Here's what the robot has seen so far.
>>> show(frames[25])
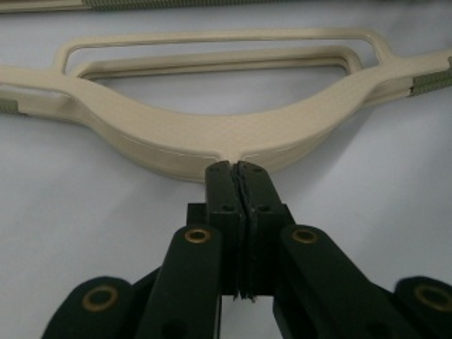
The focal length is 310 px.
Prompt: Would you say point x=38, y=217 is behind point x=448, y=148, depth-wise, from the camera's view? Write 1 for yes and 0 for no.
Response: 0

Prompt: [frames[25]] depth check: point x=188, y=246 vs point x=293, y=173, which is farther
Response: Point x=293, y=173.

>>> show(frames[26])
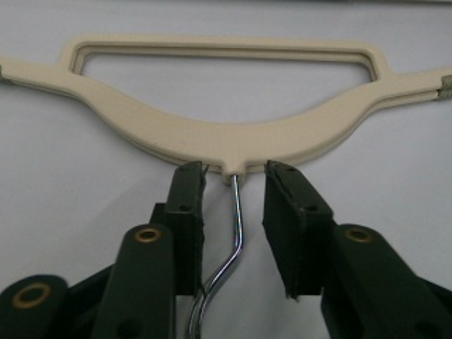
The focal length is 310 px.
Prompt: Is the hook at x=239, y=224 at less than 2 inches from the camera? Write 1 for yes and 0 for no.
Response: 0

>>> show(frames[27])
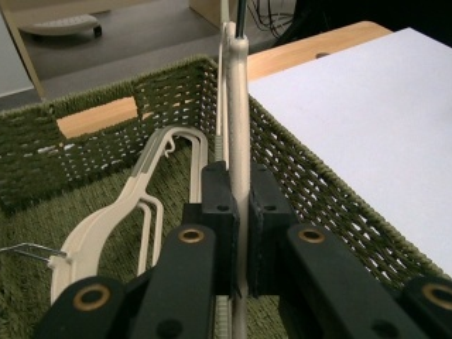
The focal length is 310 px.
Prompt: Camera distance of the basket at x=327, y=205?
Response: 10.5 inches.

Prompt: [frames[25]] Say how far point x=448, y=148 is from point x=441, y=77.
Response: 1.5 inches.

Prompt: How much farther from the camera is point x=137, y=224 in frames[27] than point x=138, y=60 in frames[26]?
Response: 6.9 inches.

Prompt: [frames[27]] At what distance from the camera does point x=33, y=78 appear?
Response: 49.4 inches.

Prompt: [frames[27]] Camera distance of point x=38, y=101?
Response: 51.1 inches.

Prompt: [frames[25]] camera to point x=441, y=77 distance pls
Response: 6.4 inches.

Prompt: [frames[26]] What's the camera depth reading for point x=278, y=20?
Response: 6.9 inches.

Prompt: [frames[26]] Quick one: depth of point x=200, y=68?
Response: 6.0 inches.

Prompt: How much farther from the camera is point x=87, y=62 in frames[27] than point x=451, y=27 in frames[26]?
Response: 53.6 inches.

